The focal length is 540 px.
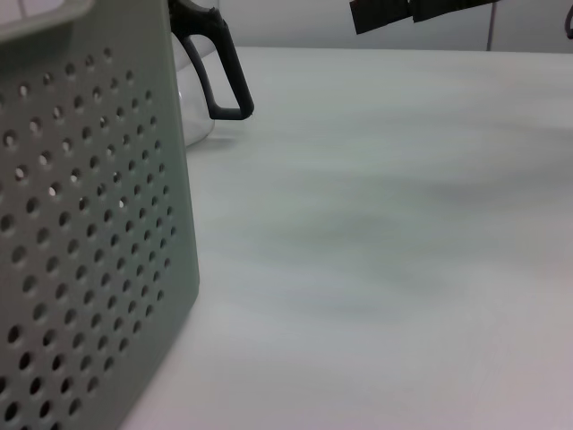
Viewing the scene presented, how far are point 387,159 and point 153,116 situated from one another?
0.260 meters

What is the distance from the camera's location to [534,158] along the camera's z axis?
421 millimetres

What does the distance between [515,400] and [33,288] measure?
0.189 m

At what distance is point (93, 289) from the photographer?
18.8 cm

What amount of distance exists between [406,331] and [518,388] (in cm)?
5.4

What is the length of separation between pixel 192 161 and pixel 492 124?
0.265 meters

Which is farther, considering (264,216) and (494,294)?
(264,216)

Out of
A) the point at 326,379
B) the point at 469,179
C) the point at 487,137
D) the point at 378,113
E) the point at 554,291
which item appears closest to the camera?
the point at 326,379

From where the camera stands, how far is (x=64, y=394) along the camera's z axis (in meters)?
0.179

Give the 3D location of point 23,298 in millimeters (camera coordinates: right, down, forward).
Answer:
(-73, 23, 157)

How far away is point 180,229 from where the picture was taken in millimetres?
247

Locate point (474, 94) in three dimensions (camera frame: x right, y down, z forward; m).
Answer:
(0.196, -0.126, 0.555)

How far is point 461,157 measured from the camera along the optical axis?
430 mm

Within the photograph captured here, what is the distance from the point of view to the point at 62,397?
17.8 cm

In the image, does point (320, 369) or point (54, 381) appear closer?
point (54, 381)

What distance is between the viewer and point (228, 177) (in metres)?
0.424

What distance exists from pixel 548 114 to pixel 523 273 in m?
0.258

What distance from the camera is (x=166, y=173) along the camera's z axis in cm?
22.9

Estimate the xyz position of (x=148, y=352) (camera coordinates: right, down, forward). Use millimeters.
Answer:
(-56, 56, 231)

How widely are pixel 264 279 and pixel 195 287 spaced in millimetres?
46

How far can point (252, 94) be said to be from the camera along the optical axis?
1.972 ft

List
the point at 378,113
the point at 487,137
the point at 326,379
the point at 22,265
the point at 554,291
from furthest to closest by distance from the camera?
the point at 378,113, the point at 487,137, the point at 554,291, the point at 326,379, the point at 22,265

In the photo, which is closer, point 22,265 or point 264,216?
point 22,265
